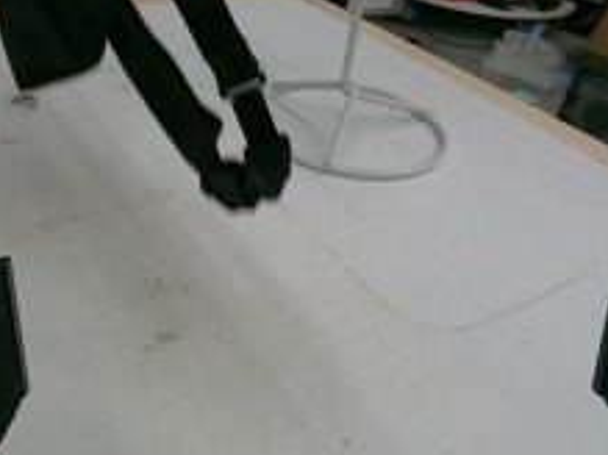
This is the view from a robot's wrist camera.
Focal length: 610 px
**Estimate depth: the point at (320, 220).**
0.332 m

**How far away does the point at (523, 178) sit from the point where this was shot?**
0.405 m

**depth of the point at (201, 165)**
0.160 m

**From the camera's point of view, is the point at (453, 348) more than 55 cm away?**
No

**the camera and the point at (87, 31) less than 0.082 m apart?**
No

